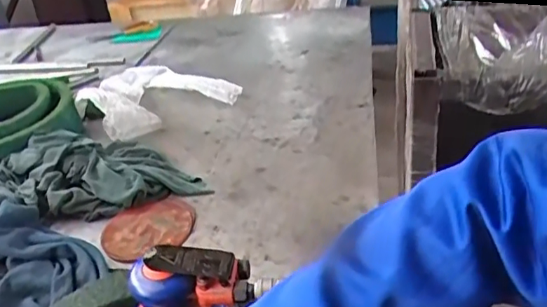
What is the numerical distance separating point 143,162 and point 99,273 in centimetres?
20.7

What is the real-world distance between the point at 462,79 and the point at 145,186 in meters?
0.436

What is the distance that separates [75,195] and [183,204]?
0.152 meters

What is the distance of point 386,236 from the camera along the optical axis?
0.358 m

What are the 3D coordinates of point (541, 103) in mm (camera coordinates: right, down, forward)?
(283, -53, 557)

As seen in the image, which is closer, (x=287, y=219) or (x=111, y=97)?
(x=287, y=219)

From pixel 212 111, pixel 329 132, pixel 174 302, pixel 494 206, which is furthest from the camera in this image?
pixel 212 111

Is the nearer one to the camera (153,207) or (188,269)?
(188,269)

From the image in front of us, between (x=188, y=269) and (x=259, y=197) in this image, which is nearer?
(x=188, y=269)

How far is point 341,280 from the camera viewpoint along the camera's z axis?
351 millimetres

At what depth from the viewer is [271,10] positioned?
1.720 meters

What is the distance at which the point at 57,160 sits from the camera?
0.760m

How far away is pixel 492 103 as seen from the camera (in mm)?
560

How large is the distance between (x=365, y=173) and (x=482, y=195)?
417 millimetres

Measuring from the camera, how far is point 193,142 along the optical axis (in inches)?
35.23

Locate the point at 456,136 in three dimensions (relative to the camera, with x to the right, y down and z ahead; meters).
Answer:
(0.225, -0.021, 0.650)

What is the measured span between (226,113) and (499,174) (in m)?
0.675

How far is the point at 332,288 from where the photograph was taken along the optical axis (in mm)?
351

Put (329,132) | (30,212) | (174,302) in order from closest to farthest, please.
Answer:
1. (174,302)
2. (30,212)
3. (329,132)

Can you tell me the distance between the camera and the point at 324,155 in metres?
0.818

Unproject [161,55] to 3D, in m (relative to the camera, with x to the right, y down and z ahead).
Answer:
(-0.271, -0.239, 1.279)

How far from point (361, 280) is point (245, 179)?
434 mm

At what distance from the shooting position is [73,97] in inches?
37.00
